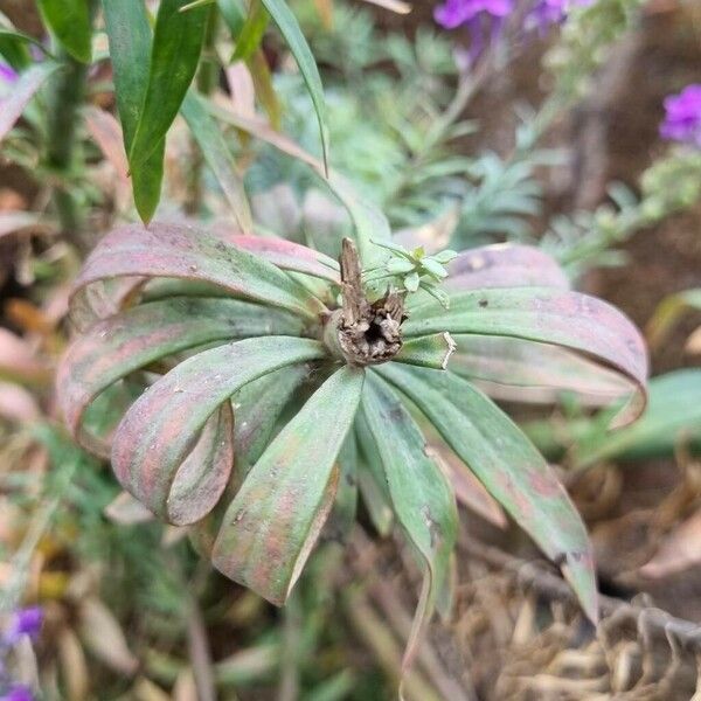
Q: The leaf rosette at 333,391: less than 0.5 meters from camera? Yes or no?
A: yes
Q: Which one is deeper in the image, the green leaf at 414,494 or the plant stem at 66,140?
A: The more distant is the plant stem.
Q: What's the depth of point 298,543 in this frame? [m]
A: It's 0.258 meters away.
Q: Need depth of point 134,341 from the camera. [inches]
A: Somewhere near 11.3 inches.
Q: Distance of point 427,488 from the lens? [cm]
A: It's about 29.0 centimeters away.
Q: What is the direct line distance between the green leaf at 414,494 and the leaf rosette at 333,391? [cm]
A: Best guess: 3.6 centimeters.
